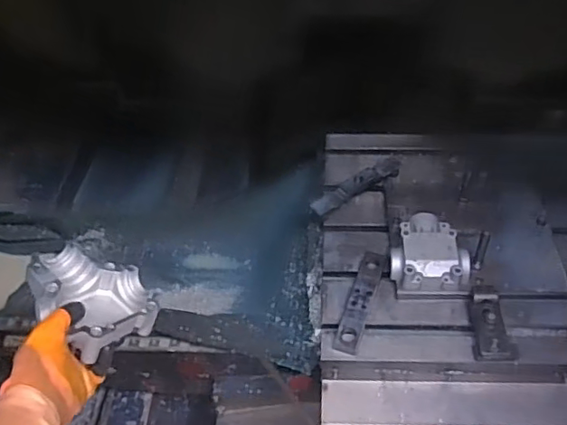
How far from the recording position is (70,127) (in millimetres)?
2045

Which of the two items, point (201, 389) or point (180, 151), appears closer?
point (201, 389)

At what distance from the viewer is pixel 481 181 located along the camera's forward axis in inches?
46.74

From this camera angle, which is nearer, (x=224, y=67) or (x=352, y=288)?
(x=352, y=288)

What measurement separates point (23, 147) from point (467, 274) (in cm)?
164.1

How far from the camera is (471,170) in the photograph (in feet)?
4.012

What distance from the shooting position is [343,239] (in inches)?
43.74

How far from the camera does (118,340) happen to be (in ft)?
2.219

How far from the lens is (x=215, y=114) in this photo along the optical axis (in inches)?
74.90

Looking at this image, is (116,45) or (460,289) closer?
(460,289)

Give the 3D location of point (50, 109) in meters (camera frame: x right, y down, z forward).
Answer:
(-0.805, -0.355, 2.027)

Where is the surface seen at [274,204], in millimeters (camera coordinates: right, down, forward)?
(-21, -18, 1362)

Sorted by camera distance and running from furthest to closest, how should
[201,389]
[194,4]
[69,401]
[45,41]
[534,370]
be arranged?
[45,41] > [194,4] > [201,389] > [534,370] > [69,401]

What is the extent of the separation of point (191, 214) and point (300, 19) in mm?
767

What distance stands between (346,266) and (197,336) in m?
0.313

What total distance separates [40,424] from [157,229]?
825 mm

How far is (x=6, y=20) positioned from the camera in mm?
1865

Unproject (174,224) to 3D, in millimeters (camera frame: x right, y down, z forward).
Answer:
(-255, 29, 1357)

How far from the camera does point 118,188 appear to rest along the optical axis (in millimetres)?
2043

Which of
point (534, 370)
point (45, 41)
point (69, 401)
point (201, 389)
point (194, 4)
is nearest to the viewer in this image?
point (69, 401)

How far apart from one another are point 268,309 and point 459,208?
1.410 ft

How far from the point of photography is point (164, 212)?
1.387 m

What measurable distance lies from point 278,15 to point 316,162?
65.3 cm
